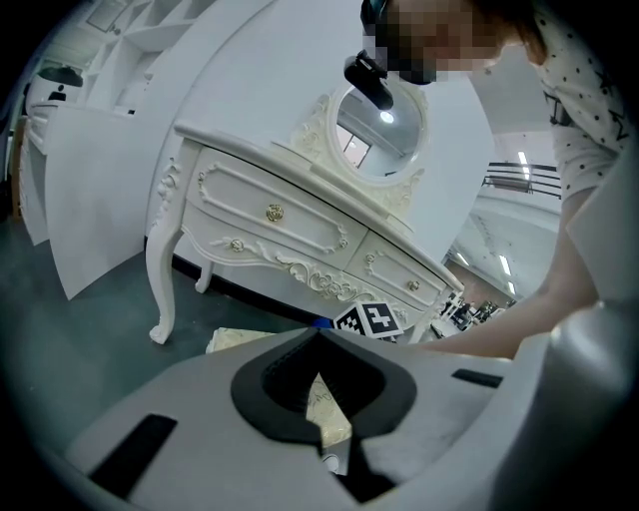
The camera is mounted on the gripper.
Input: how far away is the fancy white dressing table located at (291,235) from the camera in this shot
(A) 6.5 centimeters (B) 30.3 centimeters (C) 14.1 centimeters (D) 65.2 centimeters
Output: B
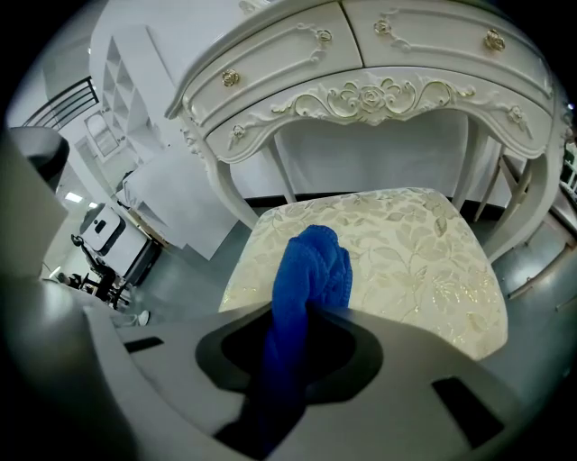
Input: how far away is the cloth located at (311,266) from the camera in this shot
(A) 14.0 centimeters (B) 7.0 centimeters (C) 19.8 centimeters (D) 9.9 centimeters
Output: D
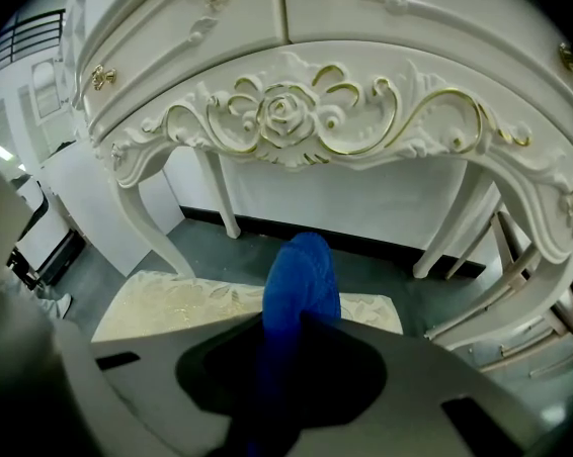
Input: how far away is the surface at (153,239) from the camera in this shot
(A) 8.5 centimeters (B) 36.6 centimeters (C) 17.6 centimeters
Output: B
